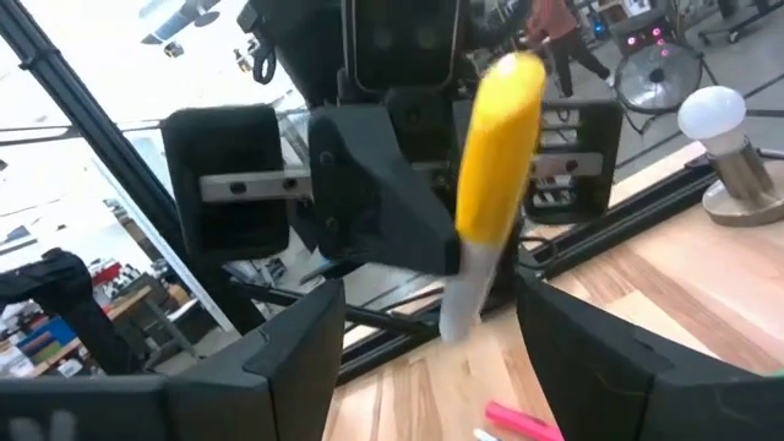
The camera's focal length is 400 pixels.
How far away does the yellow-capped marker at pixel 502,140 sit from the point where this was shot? 67 mm
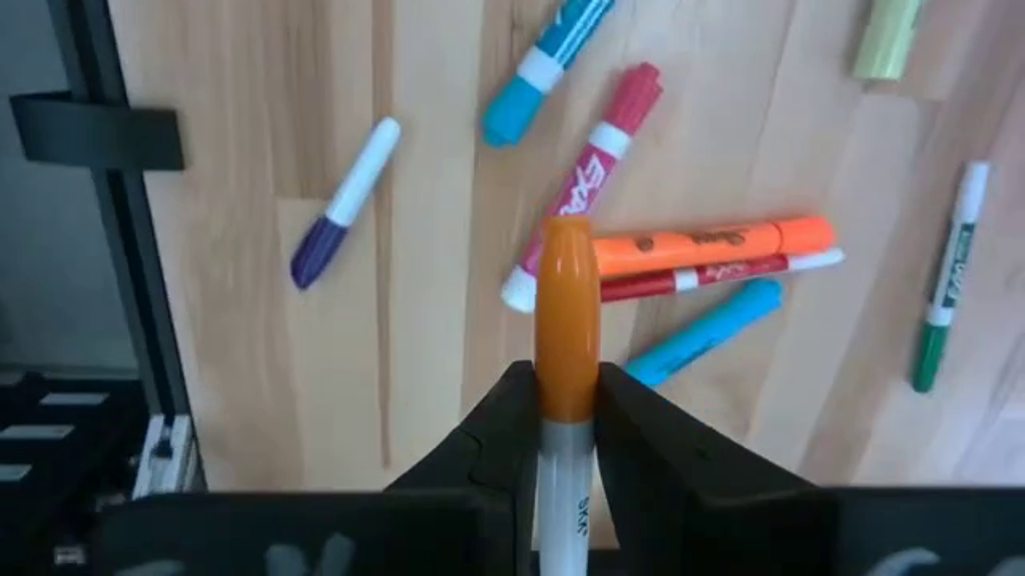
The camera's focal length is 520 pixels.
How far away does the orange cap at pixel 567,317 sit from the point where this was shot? 90 mm
